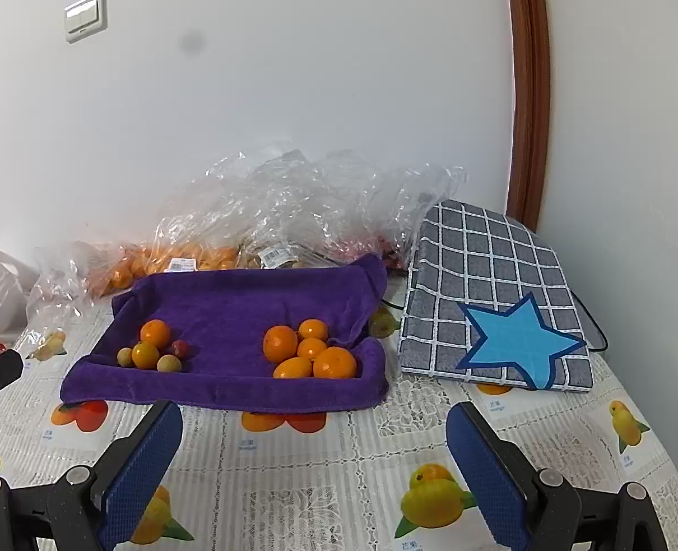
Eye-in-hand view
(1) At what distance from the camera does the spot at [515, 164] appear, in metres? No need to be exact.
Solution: 0.62 metres
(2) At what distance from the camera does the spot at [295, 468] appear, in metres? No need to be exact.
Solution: 0.26 metres
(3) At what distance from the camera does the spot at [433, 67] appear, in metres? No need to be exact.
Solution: 0.53 metres
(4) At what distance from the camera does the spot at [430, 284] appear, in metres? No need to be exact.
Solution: 0.43 metres
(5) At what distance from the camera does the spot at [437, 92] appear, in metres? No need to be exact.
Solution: 0.55 metres
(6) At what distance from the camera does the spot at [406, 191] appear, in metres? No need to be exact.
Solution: 0.46 metres
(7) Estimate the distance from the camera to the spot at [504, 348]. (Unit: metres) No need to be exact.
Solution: 0.35 metres
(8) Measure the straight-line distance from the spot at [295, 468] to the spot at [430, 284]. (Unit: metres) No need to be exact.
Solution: 0.28 metres
